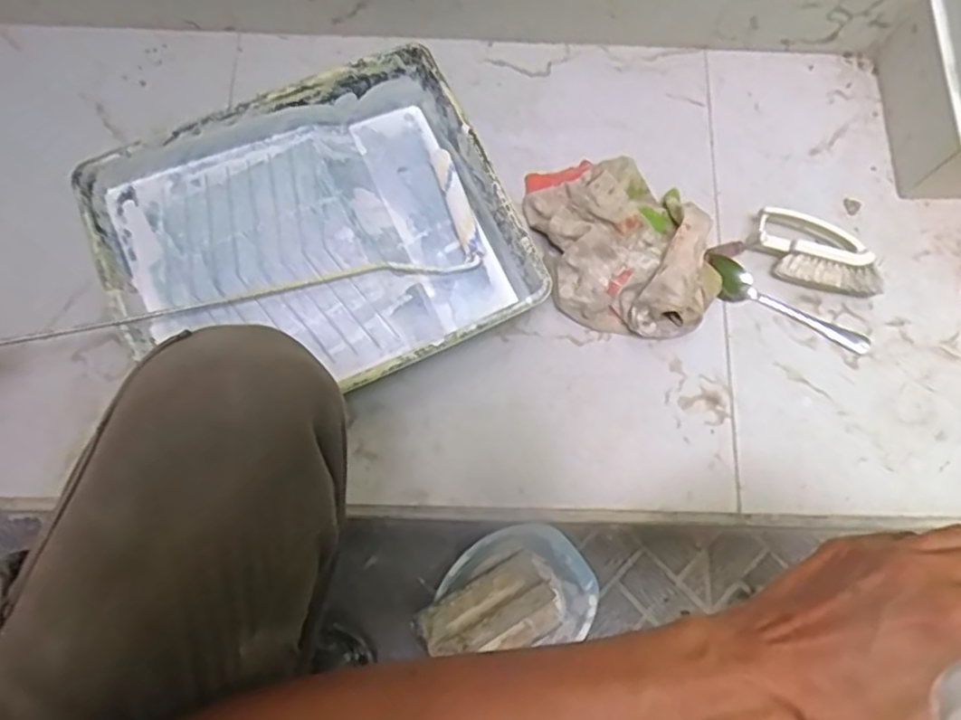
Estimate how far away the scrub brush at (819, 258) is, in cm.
65.8
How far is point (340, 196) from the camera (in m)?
0.594
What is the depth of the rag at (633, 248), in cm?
64.0
